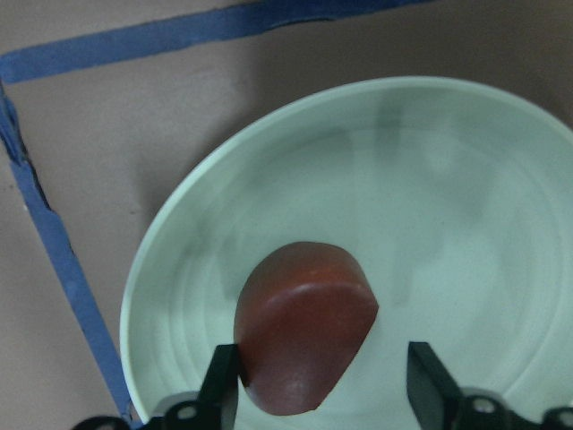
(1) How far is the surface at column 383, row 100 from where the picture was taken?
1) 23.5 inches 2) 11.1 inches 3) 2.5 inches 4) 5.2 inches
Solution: 4) 5.2 inches
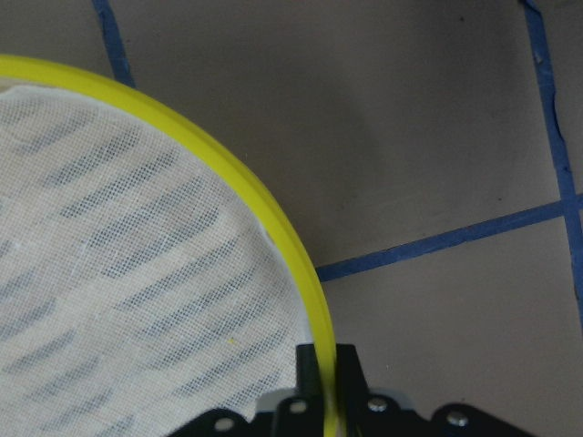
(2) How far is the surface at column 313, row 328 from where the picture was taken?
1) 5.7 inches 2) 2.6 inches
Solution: 1) 5.7 inches
